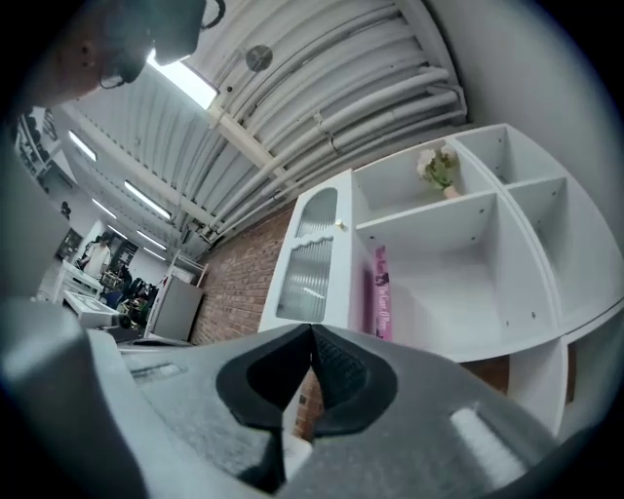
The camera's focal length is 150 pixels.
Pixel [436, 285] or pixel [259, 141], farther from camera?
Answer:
Pixel [259, 141].
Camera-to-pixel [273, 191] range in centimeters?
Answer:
About 160.1 cm.
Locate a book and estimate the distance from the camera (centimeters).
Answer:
[382, 293], 30.5 cm
